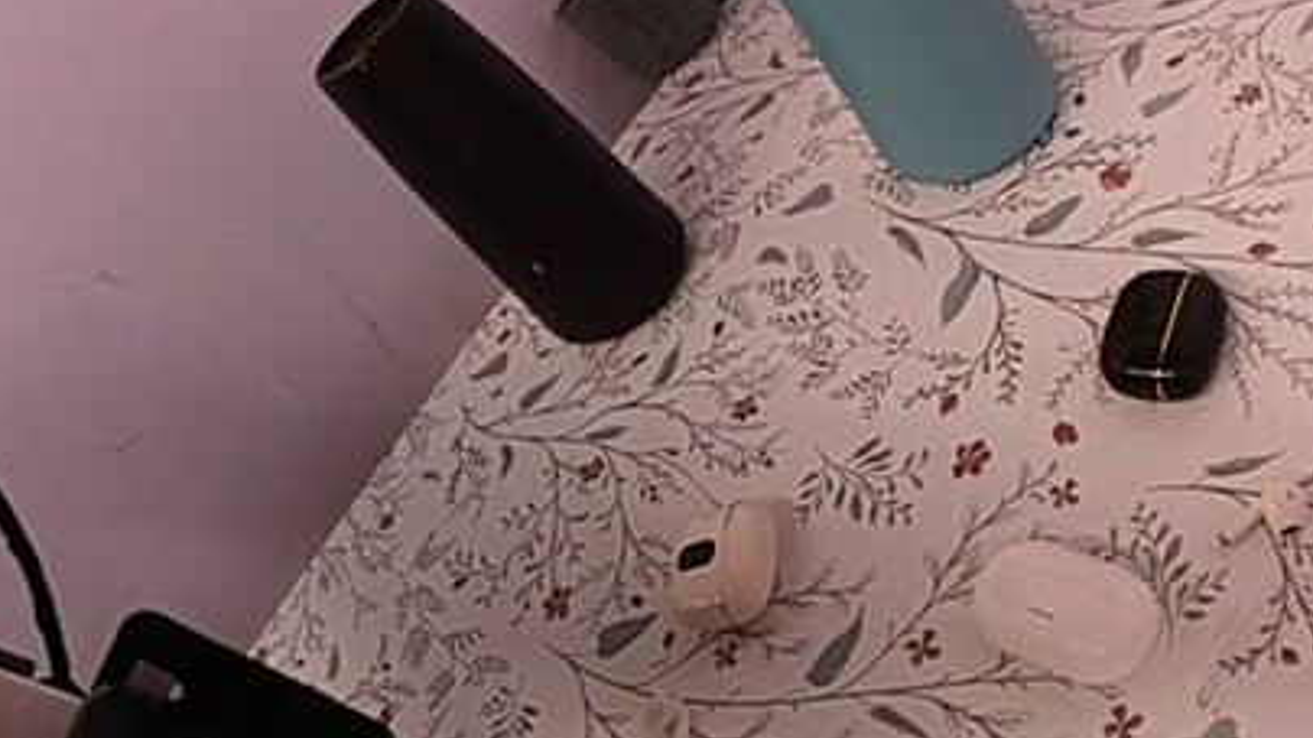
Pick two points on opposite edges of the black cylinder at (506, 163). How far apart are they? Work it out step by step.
True size ≈ 8.4 cm
Edges: (448, 222), (563, 107)
Apparent size = sqrt((563 - 448)^2 + (222 - 107)^2) = 163 px
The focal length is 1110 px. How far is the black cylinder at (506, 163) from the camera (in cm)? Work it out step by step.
Distance from the camera = focal length * true size / apparent size = 1110 * 8.4 / 163 = 57.2 cm
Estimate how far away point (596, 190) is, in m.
0.56
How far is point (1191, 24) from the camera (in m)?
0.43
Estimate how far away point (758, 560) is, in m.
0.43
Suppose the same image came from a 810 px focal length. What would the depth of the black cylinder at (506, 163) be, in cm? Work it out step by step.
Distance from the camera = focal length * true size / apparent size = 810 * 8.4 / 163 = 41.7 cm
